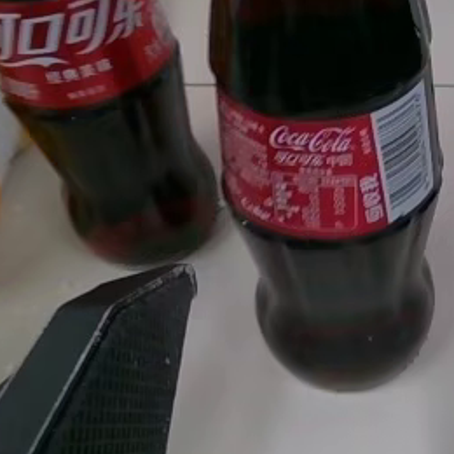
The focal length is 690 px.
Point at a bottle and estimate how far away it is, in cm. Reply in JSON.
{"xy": [320, 32], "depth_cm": 13.7}
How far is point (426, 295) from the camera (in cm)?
22.8
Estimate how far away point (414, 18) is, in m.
0.15
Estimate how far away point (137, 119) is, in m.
0.22
